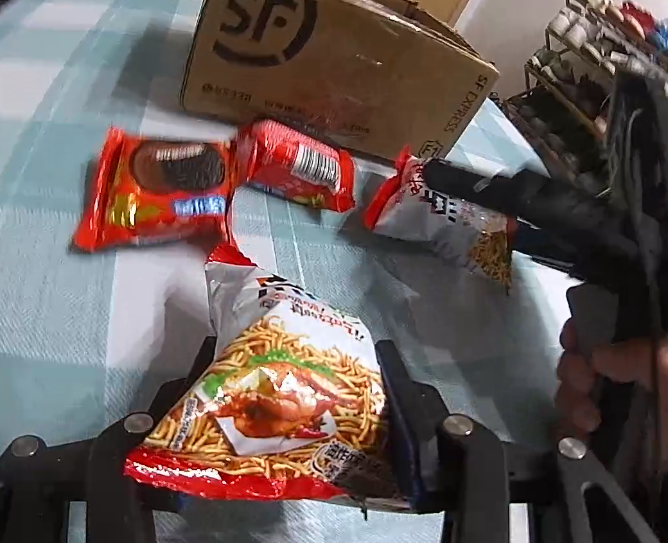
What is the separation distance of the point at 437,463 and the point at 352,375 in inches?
1.23

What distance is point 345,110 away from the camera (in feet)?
0.828

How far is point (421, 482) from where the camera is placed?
68mm

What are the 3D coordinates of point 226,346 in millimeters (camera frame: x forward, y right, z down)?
(95, -27, 19)

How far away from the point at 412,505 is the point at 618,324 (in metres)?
0.148

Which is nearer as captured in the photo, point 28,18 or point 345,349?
point 345,349

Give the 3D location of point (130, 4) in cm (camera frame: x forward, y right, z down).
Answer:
(32.6, -22.7, -30.1)

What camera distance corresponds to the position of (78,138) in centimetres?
19.1

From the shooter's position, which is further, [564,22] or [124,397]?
[564,22]

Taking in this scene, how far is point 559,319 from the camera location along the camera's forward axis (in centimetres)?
29.0

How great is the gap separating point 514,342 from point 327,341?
196 mm

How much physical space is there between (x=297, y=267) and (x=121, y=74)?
0.688 feet

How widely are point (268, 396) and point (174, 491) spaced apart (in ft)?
0.099

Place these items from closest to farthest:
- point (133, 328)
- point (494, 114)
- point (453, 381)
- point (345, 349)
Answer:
1. point (345, 349)
2. point (133, 328)
3. point (453, 381)
4. point (494, 114)

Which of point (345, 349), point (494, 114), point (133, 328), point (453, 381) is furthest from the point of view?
point (494, 114)

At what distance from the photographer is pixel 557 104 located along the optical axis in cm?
187.8

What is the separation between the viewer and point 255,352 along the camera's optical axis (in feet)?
0.298

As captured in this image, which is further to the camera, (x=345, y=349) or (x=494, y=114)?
(x=494, y=114)

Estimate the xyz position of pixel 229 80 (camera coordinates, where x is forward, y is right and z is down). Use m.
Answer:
(0.217, -0.063, -0.118)

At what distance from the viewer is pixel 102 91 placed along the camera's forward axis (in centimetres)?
22.4

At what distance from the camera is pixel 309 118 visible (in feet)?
0.831

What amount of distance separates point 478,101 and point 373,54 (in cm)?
9.5

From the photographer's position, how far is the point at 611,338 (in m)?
0.156
